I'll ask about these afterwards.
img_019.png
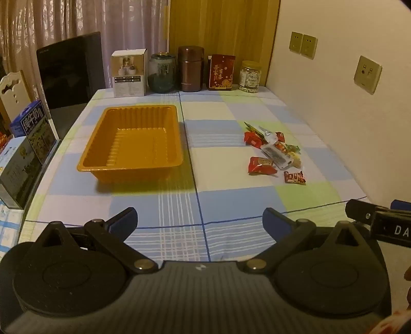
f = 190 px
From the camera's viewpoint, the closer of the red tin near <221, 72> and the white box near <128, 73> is the white box.
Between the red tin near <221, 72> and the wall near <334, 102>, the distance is 18.9 inches.
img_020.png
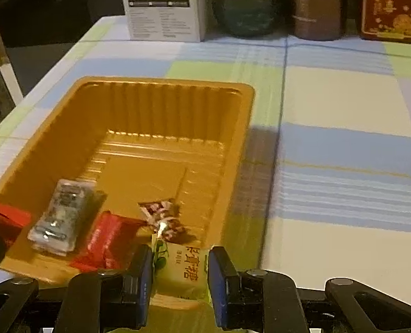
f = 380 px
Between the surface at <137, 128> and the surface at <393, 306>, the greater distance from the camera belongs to the surface at <137, 128>.
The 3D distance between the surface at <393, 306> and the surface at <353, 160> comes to 13.9 inches.
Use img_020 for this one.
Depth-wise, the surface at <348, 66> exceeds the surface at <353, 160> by 5.9 inches.
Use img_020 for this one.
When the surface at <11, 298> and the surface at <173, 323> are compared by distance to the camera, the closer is the surface at <11, 298>.
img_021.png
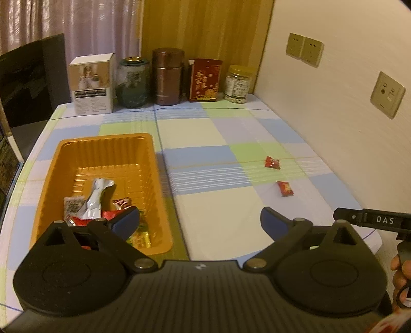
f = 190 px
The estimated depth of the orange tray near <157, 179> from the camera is 12.2 inches.
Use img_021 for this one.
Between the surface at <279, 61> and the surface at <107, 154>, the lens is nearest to the surface at <107, 154>.
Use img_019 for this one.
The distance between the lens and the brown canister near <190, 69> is 28.7 inches.
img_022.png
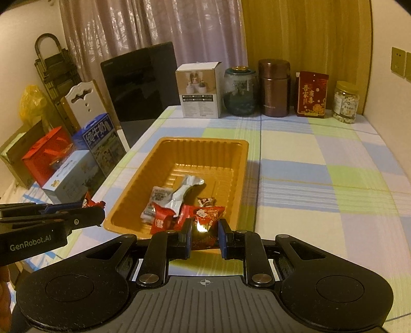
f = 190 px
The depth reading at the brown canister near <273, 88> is 21.8 inches.
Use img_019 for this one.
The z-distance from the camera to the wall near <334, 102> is 19.7 inches.
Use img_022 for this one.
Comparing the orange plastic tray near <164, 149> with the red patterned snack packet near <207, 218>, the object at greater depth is the orange plastic tray.
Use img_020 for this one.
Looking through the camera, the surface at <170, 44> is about 25.6 inches away.
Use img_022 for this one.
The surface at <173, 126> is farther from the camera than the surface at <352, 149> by 8.1 inches.
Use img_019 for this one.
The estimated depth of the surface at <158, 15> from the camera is 47.2 inches.
